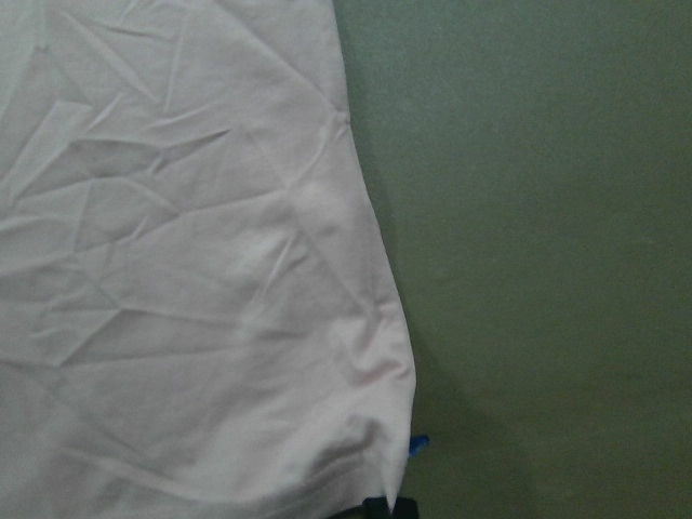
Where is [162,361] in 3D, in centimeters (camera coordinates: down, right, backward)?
(3.8, -6.8, -18.4)

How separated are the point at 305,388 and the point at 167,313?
0.192 ft

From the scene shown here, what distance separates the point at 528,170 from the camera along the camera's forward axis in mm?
181

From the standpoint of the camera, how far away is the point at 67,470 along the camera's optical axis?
184 mm

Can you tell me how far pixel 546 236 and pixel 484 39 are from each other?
7.7 cm

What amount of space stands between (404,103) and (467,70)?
0.03m

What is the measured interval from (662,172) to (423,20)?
0.338ft

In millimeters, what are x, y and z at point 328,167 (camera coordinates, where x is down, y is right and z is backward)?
(-34, -7, -185)

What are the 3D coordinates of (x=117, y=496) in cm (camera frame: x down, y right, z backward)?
(8.7, -8.4, -18.2)

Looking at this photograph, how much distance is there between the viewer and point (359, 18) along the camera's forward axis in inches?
7.46

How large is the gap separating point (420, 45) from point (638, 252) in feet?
0.36

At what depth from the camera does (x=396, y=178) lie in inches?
7.25

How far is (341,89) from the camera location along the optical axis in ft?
0.61

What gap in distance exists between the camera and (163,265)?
0.19m

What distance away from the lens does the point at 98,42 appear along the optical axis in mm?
194

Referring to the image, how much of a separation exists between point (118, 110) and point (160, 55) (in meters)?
0.03

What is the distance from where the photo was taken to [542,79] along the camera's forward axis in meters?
0.18

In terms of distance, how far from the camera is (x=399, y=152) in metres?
0.18
